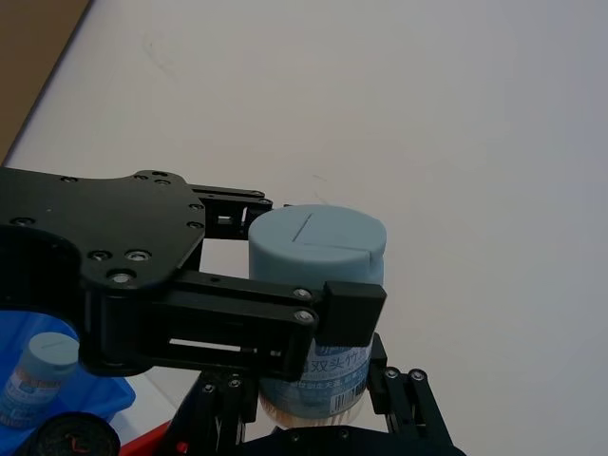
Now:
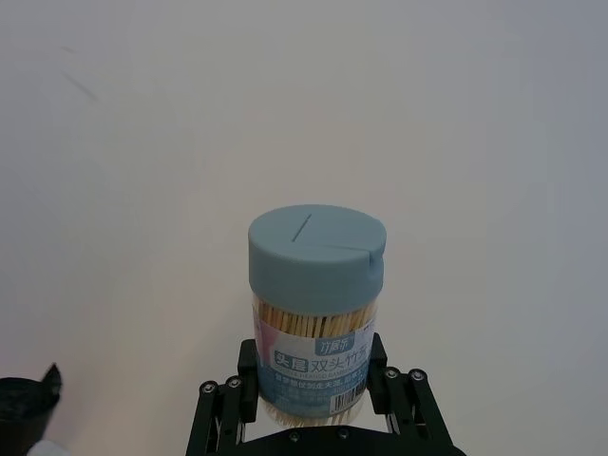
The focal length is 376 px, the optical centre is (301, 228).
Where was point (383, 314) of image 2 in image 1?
[594, 423]
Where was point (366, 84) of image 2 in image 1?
[568, 214]
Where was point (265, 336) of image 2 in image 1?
on the gripper
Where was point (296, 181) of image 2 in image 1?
[503, 289]
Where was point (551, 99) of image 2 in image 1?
out of view
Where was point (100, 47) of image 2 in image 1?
[346, 180]
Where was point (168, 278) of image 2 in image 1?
hidden
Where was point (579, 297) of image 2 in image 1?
out of view
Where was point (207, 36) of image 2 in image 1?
[431, 175]
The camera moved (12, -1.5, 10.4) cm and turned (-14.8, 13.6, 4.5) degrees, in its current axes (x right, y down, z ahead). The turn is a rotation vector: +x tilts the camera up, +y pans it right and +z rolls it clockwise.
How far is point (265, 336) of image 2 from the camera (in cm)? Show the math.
Same point in image 1: it moves with the camera, so can't triangulate
Depth by eye ≈ 12.4 cm
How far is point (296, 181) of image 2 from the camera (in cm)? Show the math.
Same point in image 1: (503, 289)
Lens distortion: small
Without the rotation = (503, 289) rotated by (14.8, -13.6, -4.5) degrees = (399, 179)
Shift in x = 399 - 296 = 103 px
Pixels from centre = 399 - 301 = 98 px
Depth = (focal length * move right - pixels from centre * move ahead) / shift = (376 * 12 - 98 * 10.4) / 103 = (4512 - 1019.2) / 103 = 3492.8 / 103 = 33.9 cm
